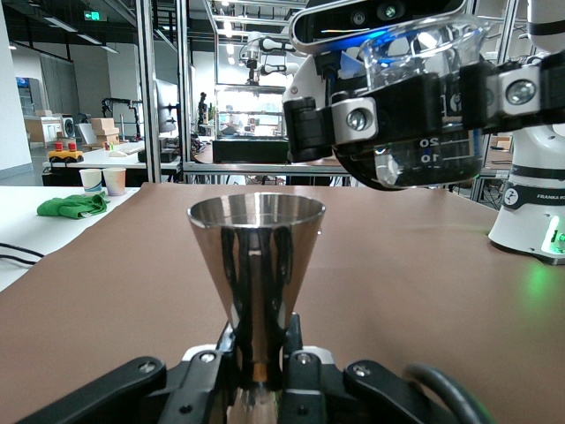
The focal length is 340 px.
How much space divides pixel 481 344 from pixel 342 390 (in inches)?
16.58

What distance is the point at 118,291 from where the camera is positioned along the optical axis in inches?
20.93

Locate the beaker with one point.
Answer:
(431,159)

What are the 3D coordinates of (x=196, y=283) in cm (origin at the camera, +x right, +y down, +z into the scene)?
(-14.8, 11.2, 56.9)

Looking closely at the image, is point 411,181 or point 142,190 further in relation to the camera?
point 142,190

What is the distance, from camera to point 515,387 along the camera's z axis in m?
0.368

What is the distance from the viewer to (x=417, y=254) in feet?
2.369

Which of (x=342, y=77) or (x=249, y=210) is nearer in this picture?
(x=249, y=210)

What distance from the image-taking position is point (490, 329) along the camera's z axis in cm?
46.9

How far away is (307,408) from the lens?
3.42 inches

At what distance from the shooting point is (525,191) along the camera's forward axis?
2.350 ft

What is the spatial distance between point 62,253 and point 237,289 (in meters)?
0.694

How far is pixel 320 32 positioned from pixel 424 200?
3.634 ft

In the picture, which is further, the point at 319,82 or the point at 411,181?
the point at 319,82

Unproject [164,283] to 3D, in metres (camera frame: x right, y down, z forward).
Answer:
(-0.200, 0.111, 0.566)

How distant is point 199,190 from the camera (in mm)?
1229

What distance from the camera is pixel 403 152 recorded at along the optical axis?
0.182 m

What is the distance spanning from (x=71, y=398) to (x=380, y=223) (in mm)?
902
